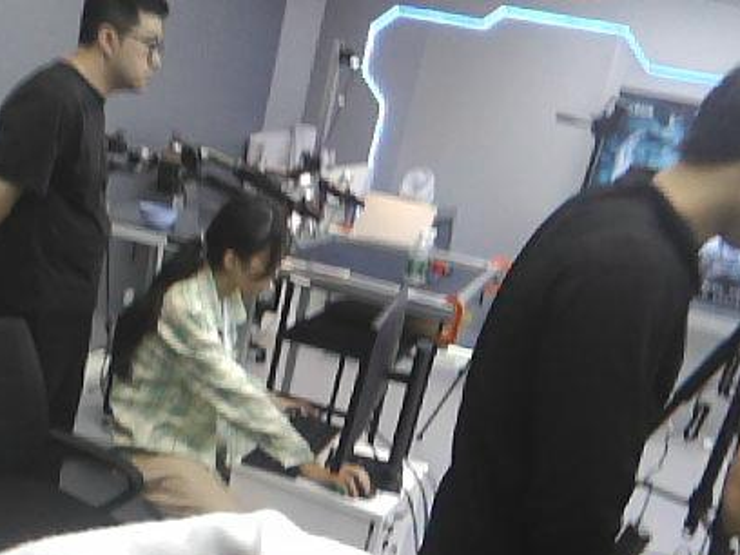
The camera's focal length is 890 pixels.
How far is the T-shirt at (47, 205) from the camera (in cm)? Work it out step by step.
True size ≈ 54.6 cm
Endpoints: (45, 309), (52, 63)
Size in the image = √((52 - 45)² + (309 - 63)²) = 246 px
Distance from the camera = focal length × true size / size in the image = 890 × 54.6 / 246 = 197.5 cm
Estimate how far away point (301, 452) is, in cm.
221.1
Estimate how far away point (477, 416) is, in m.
1.000
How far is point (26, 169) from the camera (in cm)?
196.8
